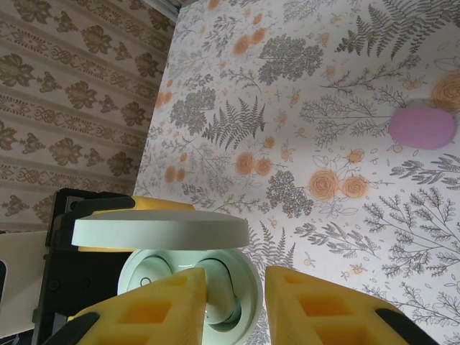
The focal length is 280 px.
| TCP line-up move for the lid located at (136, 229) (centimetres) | 3 to the left and 3 up |
